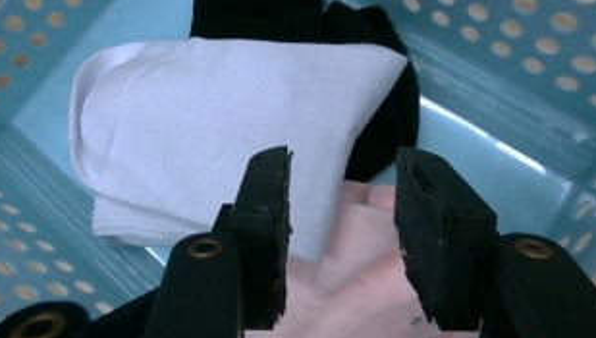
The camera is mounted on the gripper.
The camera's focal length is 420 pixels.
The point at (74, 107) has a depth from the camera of 8in.
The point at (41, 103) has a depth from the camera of 10in.
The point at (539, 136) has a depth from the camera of 7in.
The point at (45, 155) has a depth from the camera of 9in.
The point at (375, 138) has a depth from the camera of 7in.
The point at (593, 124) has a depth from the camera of 7in.
